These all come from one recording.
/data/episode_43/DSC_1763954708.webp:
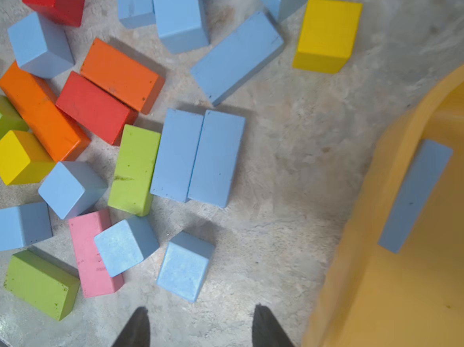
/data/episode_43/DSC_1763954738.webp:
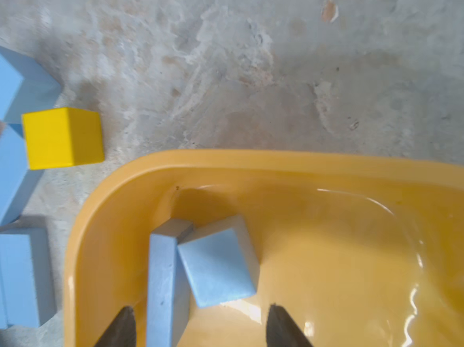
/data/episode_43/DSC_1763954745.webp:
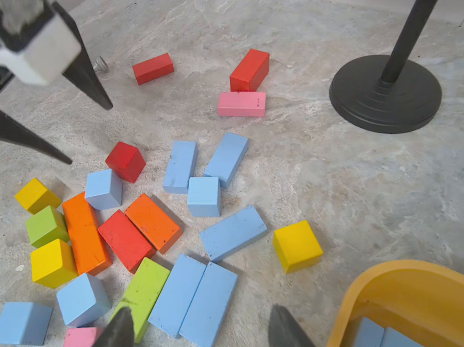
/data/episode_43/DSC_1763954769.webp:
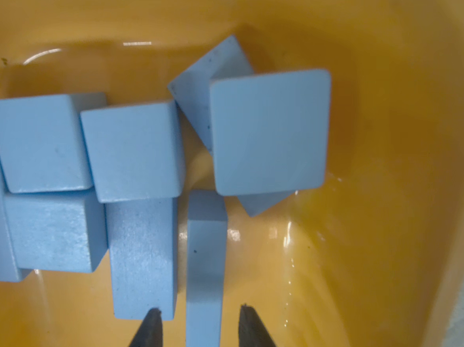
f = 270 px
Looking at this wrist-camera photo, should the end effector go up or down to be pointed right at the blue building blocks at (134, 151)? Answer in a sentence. Camera frame says up.
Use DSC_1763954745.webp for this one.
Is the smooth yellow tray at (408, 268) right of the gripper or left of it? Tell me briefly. Going by the photo, right.
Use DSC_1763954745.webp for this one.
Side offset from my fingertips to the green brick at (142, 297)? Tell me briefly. 0.05 m left, approximately.
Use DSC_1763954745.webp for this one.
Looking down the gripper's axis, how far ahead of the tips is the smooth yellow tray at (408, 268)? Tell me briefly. Something like 0.06 m.
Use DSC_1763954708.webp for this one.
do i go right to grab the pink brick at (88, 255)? No
